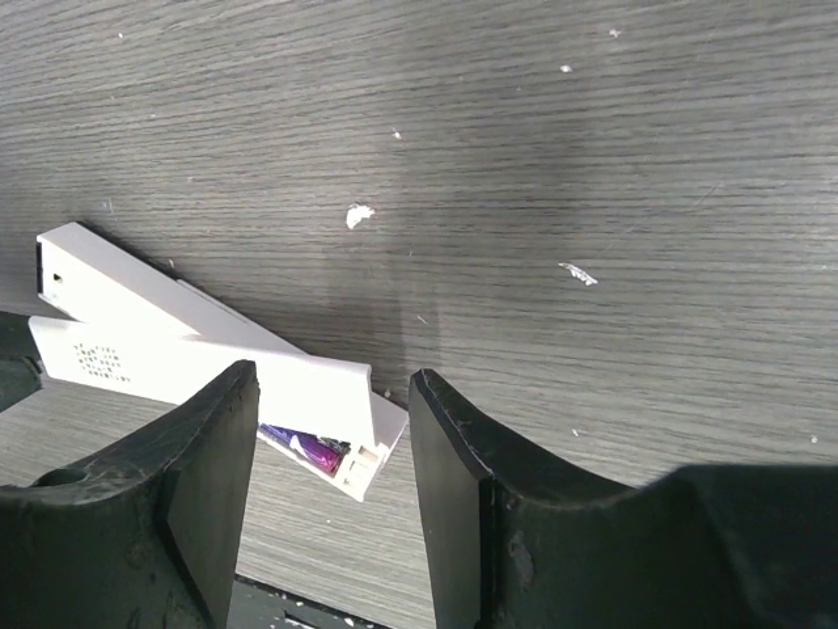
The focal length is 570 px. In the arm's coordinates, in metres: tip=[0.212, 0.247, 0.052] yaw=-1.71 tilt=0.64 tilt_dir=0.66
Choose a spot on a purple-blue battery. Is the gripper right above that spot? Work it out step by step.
Purple-blue battery: pixel (300, 442)
Where the gripper would land: (359, 353)
Gap right in the image ≈ -0.022 m
Gap up in the image ≈ -0.042 m
Image right, in the arm's axes = (cos(yaw), sin(yaw)) = (cos(-1.71), sin(-1.71)) = (-0.139, -0.990)
Image up, in the arm's axes = (-sin(yaw), cos(yaw)) = (0.990, -0.139)
Move = gap right × image right + gap up × image up = -0.022 × (-0.139, -0.990) + (-0.042) × (0.990, -0.139) = (-0.039, 0.028) m
Goal = tip + move = (0.212, 0.247) + (-0.039, 0.028) = (0.173, 0.275) m
Distance to move = √((-0.039)² + 0.028²) = 0.048 m
Lined up (within 0.02 m)? 0.048 ≥ 0.02, so no
